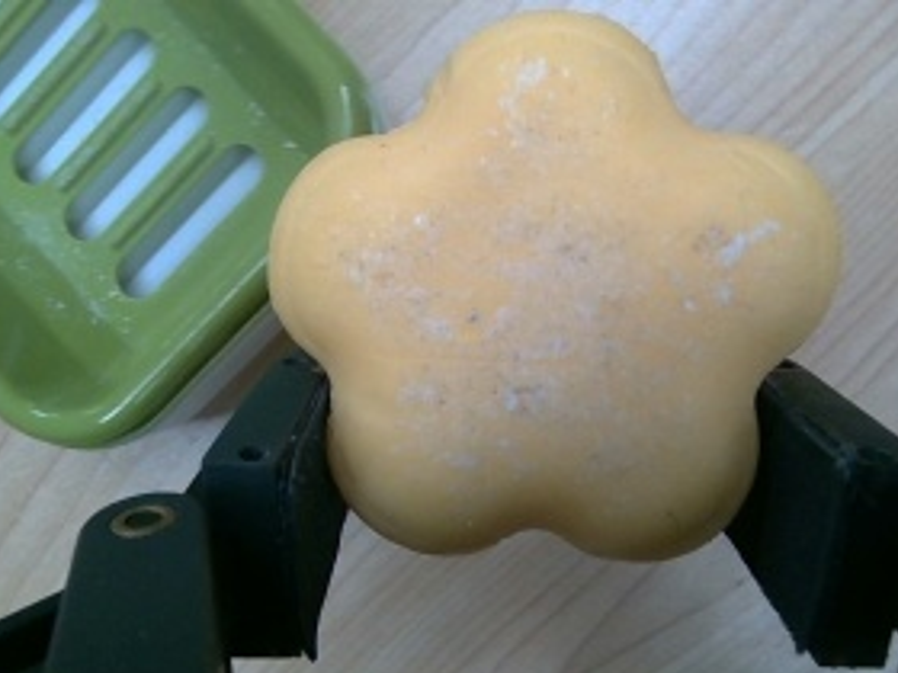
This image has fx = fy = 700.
> Say the depth of the green dish @ (46, 152). (in cm) A rough figure will do.
16 cm
> width of the flower-shaped soap @ (556, 257), in cm? A rough figure will do.
6 cm
